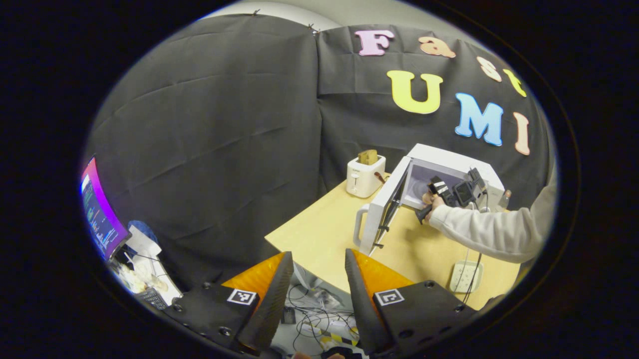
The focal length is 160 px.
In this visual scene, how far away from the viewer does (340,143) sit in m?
1.136

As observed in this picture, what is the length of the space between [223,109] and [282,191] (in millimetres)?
681

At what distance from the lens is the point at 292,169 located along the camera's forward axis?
104.2 cm

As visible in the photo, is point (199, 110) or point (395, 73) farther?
point (395, 73)

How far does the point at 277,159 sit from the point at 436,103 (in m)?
1.058

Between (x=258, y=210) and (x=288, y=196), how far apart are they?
24.9 centimetres

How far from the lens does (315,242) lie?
0.543 m

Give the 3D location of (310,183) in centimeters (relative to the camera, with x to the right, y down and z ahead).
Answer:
(-6.2, 0.2, 122.3)

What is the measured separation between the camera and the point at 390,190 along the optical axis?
37.0 cm

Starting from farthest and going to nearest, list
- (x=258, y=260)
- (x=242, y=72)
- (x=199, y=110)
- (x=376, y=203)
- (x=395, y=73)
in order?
(x=258, y=260) → (x=395, y=73) → (x=242, y=72) → (x=199, y=110) → (x=376, y=203)

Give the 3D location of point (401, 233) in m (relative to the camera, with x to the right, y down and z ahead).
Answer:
(0.328, 0.225, 0.542)

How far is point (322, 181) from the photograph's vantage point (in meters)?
1.399

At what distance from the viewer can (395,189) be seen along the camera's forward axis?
15.49 inches

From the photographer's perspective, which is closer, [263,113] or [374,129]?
[263,113]

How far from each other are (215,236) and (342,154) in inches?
42.28

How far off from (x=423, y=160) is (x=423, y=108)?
497 mm

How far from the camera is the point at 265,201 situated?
3.130ft

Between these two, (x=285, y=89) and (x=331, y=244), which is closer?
(x=331, y=244)

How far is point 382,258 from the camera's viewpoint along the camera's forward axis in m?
0.453

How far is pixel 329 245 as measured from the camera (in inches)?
20.77

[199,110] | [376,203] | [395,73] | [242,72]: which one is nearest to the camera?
[376,203]

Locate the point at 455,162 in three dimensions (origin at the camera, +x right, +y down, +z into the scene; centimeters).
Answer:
(59.2, -10.0, 49.8)

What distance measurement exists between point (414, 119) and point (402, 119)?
0.080 m
